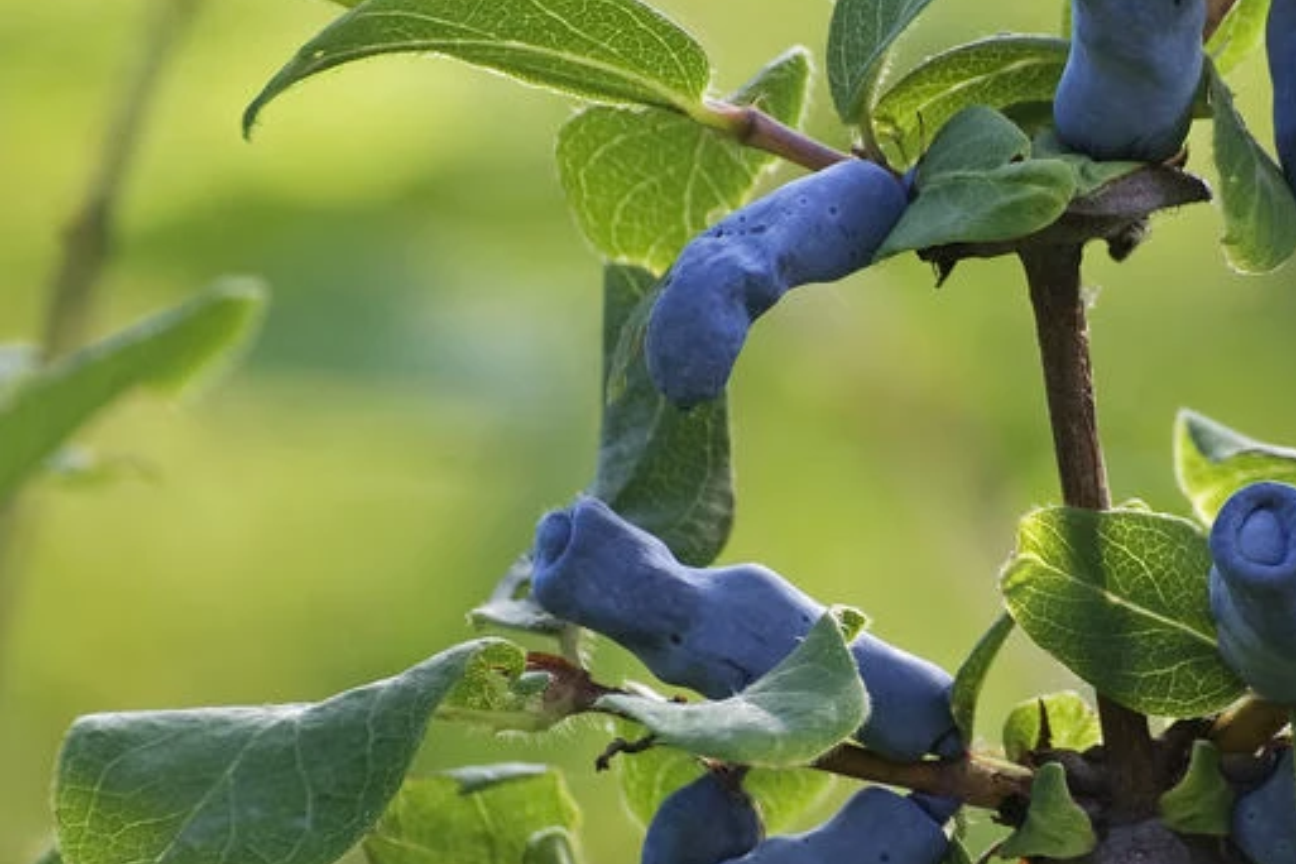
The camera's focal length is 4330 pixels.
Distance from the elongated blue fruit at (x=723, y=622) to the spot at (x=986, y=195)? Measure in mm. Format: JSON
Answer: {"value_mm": 25}
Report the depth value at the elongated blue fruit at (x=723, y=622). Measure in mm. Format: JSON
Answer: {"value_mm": 215}
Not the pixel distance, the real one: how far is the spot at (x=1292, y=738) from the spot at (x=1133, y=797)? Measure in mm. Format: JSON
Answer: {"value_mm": 10}
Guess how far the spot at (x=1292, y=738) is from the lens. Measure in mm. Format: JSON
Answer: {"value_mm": 219}
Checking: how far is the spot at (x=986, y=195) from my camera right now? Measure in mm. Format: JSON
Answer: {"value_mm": 211}
